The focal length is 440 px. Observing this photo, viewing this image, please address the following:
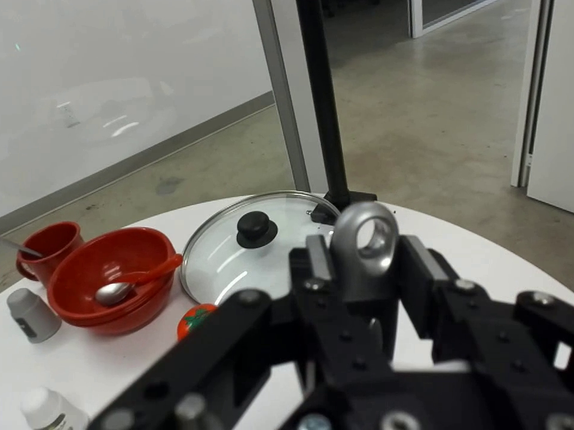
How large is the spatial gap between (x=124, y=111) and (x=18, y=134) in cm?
56.9

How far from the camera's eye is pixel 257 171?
2.513m

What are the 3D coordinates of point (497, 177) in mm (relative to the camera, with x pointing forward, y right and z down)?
(2080, 985, -178)

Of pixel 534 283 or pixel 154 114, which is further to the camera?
pixel 154 114

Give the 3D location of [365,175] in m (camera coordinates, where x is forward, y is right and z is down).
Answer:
(2.341, 0.414, -0.212)

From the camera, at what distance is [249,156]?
8.774 ft

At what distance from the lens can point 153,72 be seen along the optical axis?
102.66 inches

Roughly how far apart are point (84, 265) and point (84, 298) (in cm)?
4.8

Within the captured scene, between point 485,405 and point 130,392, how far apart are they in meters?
0.071

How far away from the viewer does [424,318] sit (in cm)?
14.1

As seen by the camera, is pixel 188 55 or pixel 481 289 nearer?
pixel 481 289

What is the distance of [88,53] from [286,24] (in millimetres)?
1907

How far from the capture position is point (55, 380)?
1.787 ft

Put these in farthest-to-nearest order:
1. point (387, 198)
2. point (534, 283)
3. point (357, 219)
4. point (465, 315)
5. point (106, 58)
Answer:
point (106, 58) > point (387, 198) > point (534, 283) > point (357, 219) > point (465, 315)

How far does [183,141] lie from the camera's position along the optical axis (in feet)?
9.536

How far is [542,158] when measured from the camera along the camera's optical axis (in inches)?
71.15

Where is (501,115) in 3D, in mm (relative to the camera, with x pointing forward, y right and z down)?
(2554, 1237, -574)

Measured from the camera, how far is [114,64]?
8.102 feet

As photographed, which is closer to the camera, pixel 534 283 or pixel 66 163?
pixel 534 283

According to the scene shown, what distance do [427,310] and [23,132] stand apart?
2687mm

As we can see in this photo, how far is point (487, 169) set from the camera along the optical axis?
7.027 feet

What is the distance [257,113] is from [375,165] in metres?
1.180

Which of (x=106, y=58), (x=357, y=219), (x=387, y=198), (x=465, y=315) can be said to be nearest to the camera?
(x=465, y=315)
